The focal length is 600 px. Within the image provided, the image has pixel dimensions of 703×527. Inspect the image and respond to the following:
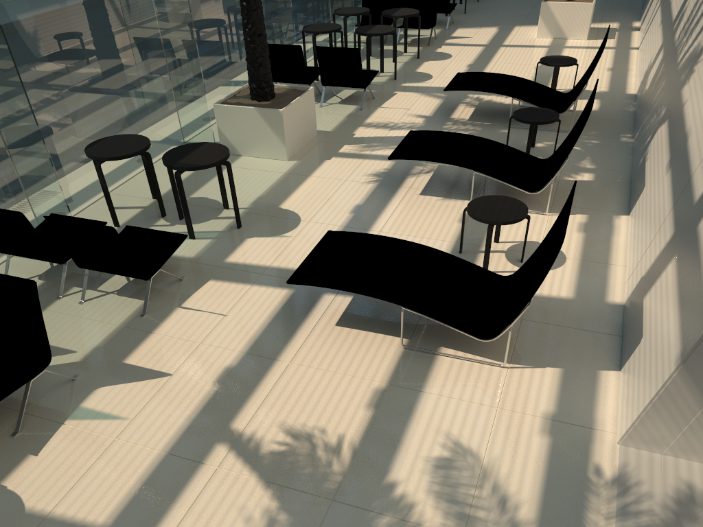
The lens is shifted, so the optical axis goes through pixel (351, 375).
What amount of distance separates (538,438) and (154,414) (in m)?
2.72

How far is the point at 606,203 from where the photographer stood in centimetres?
663

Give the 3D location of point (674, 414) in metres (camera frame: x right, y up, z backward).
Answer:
(1.99, -0.25, -3.68)

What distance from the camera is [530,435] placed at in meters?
4.08

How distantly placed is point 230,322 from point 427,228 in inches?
96.1

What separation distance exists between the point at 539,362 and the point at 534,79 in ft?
25.1

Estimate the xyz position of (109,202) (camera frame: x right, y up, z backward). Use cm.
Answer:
(-260, 185, -644)

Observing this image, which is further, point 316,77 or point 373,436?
point 316,77

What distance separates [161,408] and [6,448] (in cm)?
106

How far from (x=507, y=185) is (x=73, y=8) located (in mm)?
5099

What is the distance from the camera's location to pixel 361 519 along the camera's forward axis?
361 centimetres

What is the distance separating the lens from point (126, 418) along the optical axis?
4345 millimetres

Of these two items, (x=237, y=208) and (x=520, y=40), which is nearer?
(x=237, y=208)

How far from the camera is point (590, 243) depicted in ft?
19.6

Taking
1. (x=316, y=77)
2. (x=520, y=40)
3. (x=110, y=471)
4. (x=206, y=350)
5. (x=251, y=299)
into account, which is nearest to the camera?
(x=110, y=471)

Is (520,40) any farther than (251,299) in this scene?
Yes

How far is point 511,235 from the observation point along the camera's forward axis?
6161mm

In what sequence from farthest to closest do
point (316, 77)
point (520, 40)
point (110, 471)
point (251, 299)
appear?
point (520, 40), point (316, 77), point (251, 299), point (110, 471)

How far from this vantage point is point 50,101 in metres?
6.27

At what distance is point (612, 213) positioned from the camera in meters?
6.45

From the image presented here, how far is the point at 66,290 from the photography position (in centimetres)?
568

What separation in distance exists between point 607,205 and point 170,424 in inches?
205

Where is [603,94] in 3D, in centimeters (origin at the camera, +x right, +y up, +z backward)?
(399, 444, -946)
